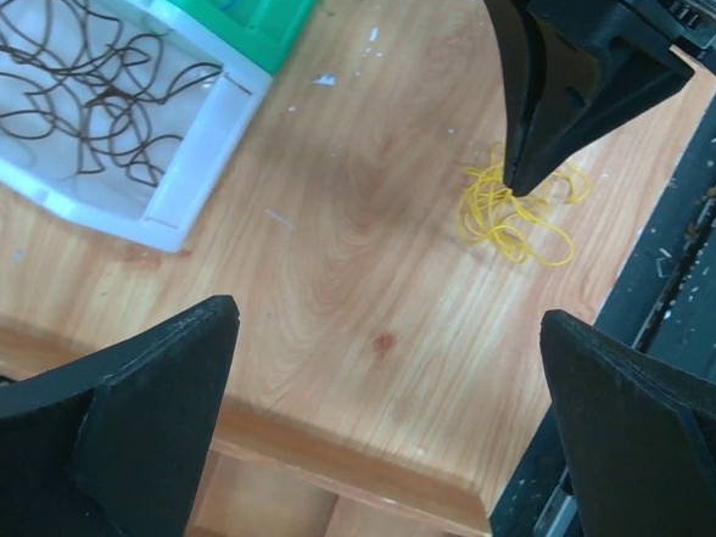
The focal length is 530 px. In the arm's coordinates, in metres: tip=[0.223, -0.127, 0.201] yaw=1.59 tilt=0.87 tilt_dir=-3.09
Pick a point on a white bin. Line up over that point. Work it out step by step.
White bin: at (51, 107)
Spot straight below the gripper: (400, 279)
Gap right in the picture ≈ -0.218 m
Gap up in the picture ≈ 0.102 m
Picture right, in the arm's axes = (cos(yaw), sin(yaw)) = (cos(1.59), sin(1.59)) = (-0.019, 1.000)
Picture up, in the arm's axes = (-sin(yaw), cos(yaw)) = (-1.000, -0.019)
Move = gap right * picture right + gap up * picture up = -0.218 * (-0.019, 1.000) + 0.102 * (-1.000, -0.019) = (-0.098, -0.220) m
Target = tip + move = (0.223, -0.127) + (-0.098, -0.220) = (0.125, -0.347) m
Length of the move = sqrt((-0.098)^2 + (-0.220)^2) = 0.241 m
Already lined up (within 0.02 m)? 0.241 >= 0.02, so no
